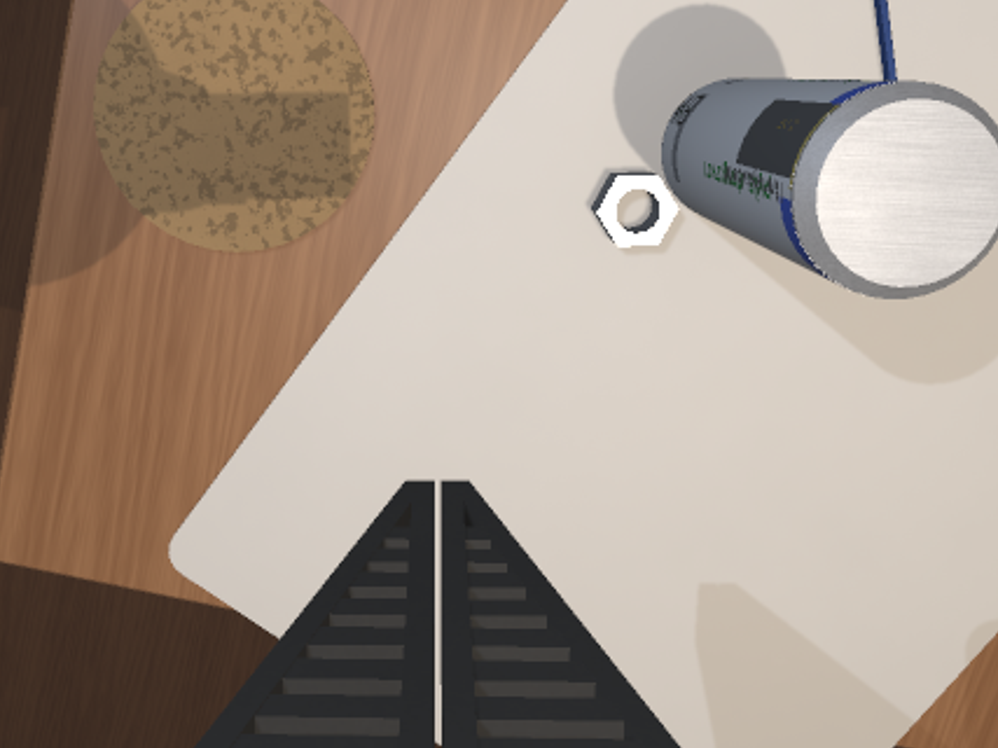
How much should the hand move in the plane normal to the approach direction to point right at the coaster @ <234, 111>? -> 75 mm to the left and 42 mm up in the gripper frame.
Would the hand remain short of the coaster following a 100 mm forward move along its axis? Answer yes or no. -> Yes.
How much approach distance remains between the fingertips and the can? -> The can is 101 mm ahead.
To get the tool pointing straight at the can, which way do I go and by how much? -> Jog 97 mm to the right and 38 mm up.
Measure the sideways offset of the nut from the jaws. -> 81 mm to the right or so.
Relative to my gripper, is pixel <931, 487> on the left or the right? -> Confirmed: right.
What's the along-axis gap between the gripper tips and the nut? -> That'd be 224 mm.
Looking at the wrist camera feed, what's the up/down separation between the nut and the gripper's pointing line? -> It's 3 mm up.
